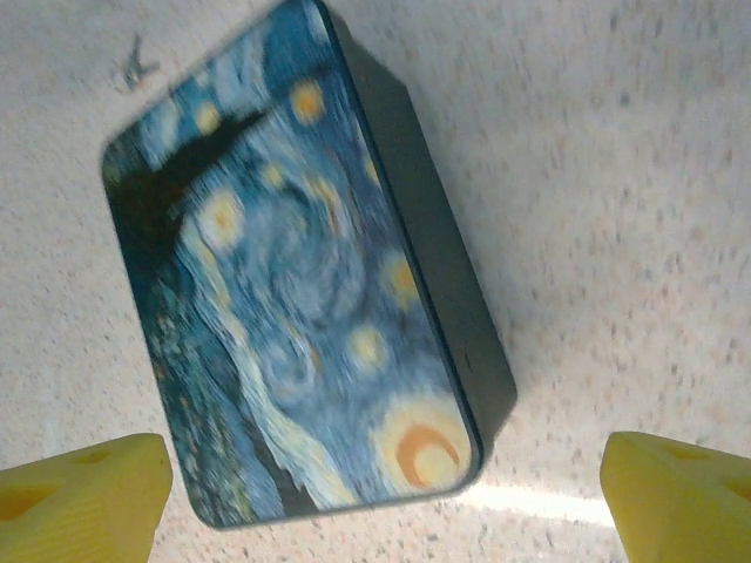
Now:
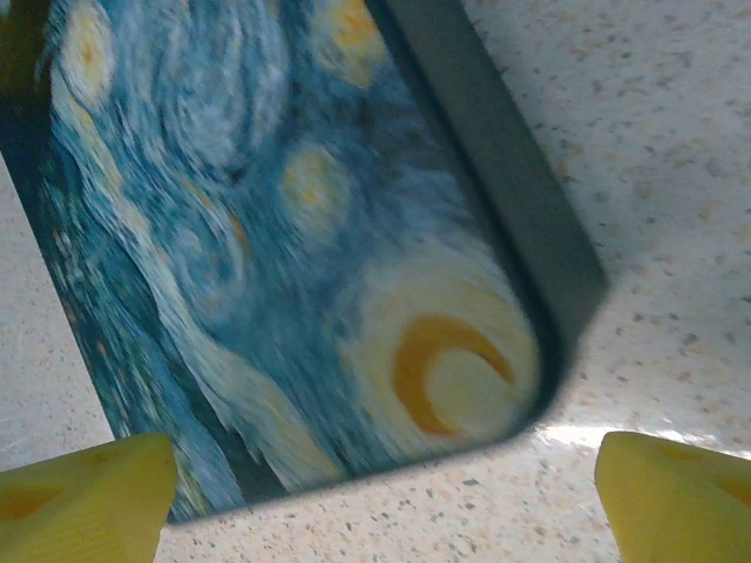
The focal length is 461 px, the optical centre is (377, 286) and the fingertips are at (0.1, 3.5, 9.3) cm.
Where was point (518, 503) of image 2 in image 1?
[465, 555]
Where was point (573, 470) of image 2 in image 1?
[502, 532]
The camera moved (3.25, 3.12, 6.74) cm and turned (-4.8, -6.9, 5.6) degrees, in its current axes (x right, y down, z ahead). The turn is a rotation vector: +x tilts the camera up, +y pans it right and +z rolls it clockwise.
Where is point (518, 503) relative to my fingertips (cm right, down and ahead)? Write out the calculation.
Match in image 1: (465, 555)
Lens distortion: small
With the camera's turn undone = (465, 555) rotated by (4.8, 6.9, -5.6) degrees = (543, 501)
Disparity in x = 543 - 518 = 25 px
Pixels from centre = 543 - 377 = 166 px
Depth = (focal length * move right - pixels from centre * move ahead) / disparity = (461 * 3.25 - 166 * 6.74) / 25 = (1498.25 - 1118.84) / 25 = 379.41 / 25 = 15.2 cm
Right of the camera ≈ 4.7 cm
Down from the camera ≈ 7.3 cm
From the fingertips = (right, down, depth) - fingertips = (4.7, 7.3, 15.2) - (0.1, 3.5, 9.3) = (4.6, 3.8, 5.9) cm
If I closed now, would that point be between the fingertips? no
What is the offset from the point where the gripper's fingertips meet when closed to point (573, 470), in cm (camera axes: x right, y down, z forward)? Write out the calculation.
Match in image 1: (502, 532)
Lens distortion: small
With the camera's turn undone = (502, 532) rotated by (4.8, 6.9, -5.6) degrees = (580, 478)
Disparity in y = 478 - 470 = 8 px, too small to triangulate
Depth ≈ 13.6 cm
Right of the camera = (x - centre x) * depth / focal length = (573 - 377) * 13.6 / 461 = 5.8 cm
Down from the camera = (y - centre y) * depth / focal length = (470 - 286) * 13.6 / 461 = 5.4 cm
From the fingertips = (right, down, depth) - fingertips = (5.8, 5.4, 13.6) - (0.1, 3.5, 9.3) = (5.7, 1.9, 4.3) cm
If I closed now, would that point be between the fingertips? no
